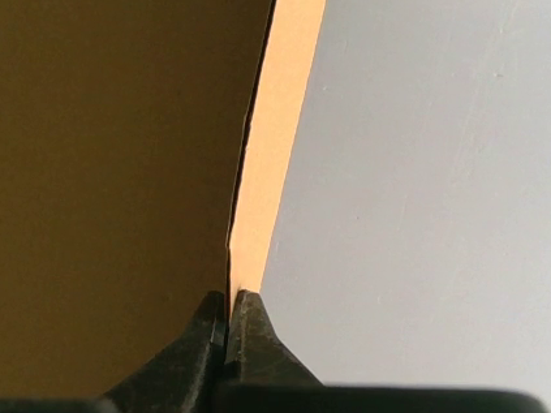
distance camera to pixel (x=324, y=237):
67.4 centimeters
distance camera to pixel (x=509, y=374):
68.7 centimeters
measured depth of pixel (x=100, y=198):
18.3 centimeters
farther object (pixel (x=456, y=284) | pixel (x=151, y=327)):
pixel (x=456, y=284)
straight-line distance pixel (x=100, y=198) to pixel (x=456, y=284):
55.2 centimeters
